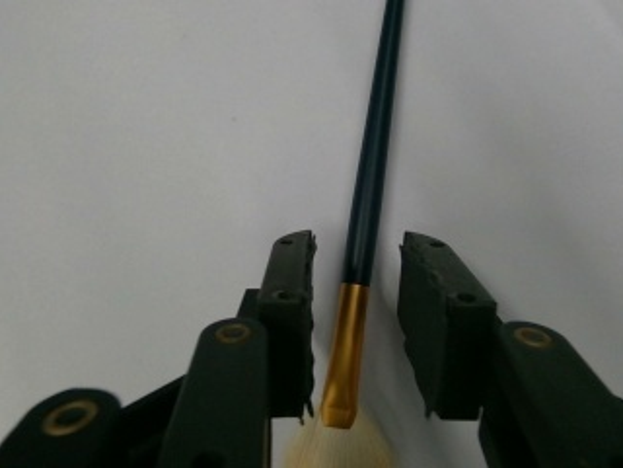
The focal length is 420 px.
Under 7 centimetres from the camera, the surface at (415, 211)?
No.
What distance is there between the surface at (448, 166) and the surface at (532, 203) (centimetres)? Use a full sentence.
Taking depth into account, the surface at (448, 166) and the surface at (532, 203) are 2.4 centimetres apart.
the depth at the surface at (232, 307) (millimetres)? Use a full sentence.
From the viewpoint of this photo, the surface at (232, 307) is 118 millimetres away.
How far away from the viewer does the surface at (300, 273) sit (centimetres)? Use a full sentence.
The surface at (300, 273) lies at roughly 7.8 centimetres from the camera.
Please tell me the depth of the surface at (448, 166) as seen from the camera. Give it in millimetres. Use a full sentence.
In camera coordinates, the surface at (448, 166) has a depth of 119 millimetres.
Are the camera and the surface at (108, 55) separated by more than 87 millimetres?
Yes.
